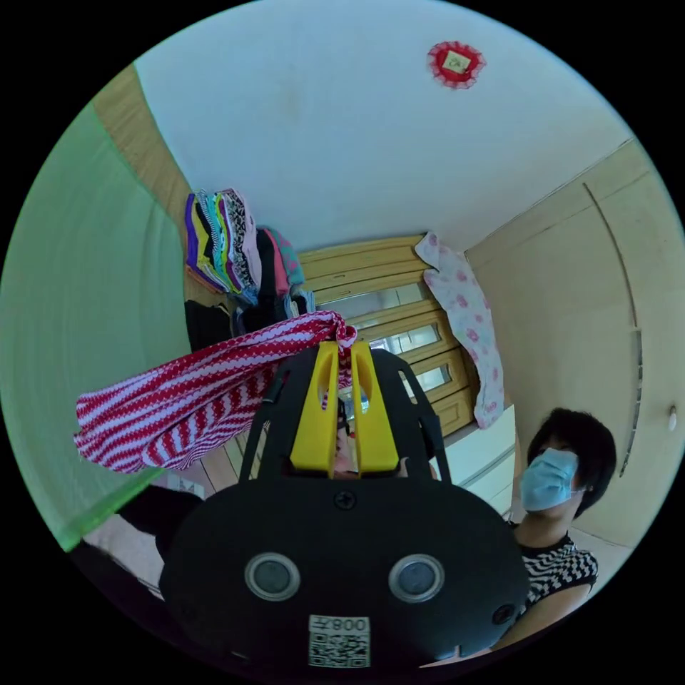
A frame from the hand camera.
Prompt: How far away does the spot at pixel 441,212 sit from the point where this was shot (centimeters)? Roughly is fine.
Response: around 128 centimeters

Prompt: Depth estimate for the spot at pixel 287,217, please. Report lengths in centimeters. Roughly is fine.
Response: around 101 centimeters

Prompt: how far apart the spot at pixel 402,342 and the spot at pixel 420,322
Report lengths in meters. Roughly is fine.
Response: around 0.23 meters

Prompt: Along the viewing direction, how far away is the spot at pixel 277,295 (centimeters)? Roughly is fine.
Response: around 103 centimeters

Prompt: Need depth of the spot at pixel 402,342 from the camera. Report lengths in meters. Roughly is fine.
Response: around 1.58 meters

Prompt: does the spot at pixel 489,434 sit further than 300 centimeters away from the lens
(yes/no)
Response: no

